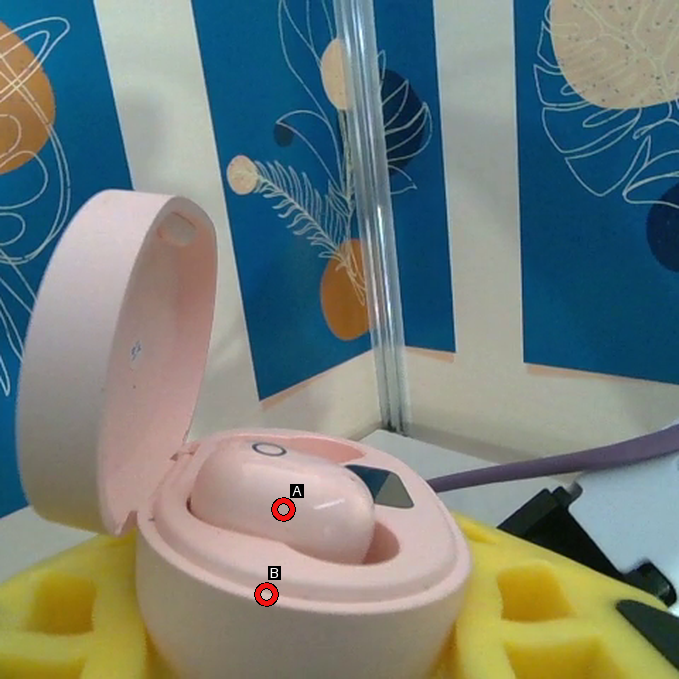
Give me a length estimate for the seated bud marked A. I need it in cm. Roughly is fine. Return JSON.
{"result_cm": 2}
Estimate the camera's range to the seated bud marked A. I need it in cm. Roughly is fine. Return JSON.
{"result_cm": 6}
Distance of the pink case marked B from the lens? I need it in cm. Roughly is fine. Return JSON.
{"result_cm": 5}
